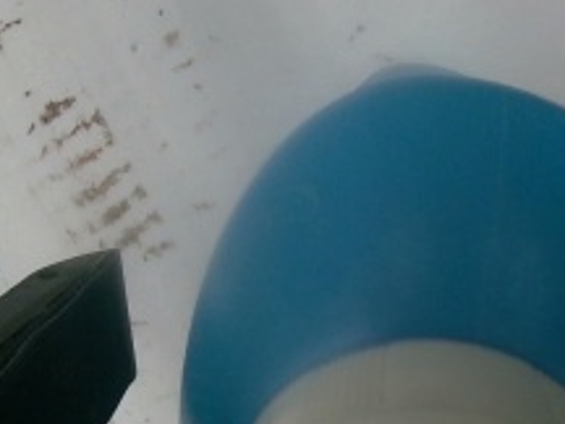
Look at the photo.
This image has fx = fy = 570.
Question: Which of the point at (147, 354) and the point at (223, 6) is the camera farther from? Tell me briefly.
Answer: The point at (147, 354), I'd say.

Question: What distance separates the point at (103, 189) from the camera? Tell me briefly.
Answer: 23.5 centimetres, roughly.

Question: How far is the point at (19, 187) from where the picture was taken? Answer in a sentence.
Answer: It's about 24.2 centimetres away.

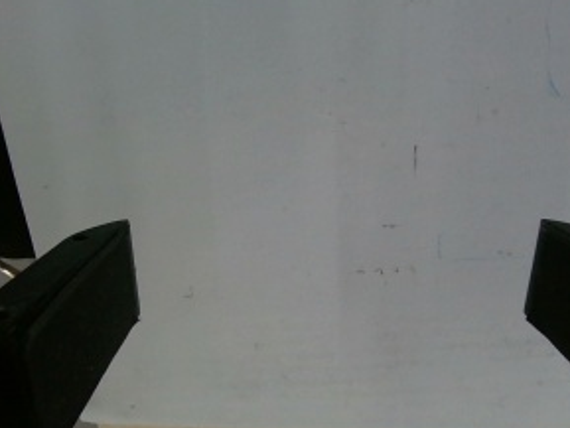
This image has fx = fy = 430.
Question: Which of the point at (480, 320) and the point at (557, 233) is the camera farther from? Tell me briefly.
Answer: The point at (480, 320), I'd say.

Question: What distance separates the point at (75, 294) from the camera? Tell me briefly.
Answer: 7.2 centimetres, roughly.

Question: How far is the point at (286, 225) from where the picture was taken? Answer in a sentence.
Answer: It's about 24.5 centimetres away.

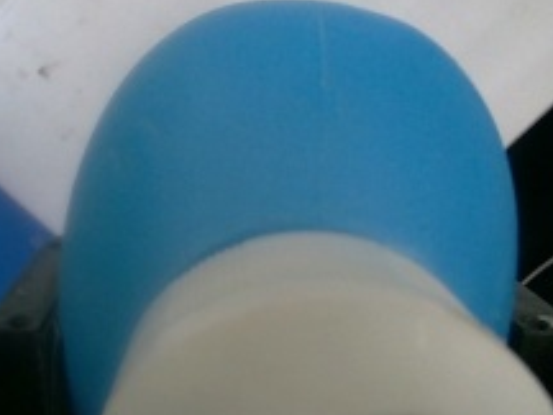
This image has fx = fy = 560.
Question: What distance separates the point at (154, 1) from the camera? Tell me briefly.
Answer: 34.3 centimetres, roughly.

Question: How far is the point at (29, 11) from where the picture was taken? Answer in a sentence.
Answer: It's about 33.1 centimetres away.

